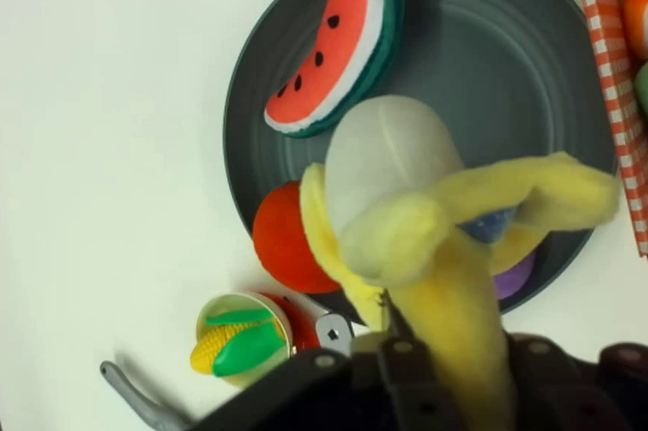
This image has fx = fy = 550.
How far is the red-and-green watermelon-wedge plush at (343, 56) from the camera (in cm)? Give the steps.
Real size: about 4.5 cm
Edge pixels: (316, 42), (381, 77)
Size in the image = sqrt((381 - 316)^2 + (77 - 42)^2) = 74 px
Distance = focal length * real size / size in the image = 550 * 4.5 / 74 = 33.4 cm
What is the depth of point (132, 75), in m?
0.451
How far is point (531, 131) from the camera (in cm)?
34.9
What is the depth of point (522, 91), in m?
0.344
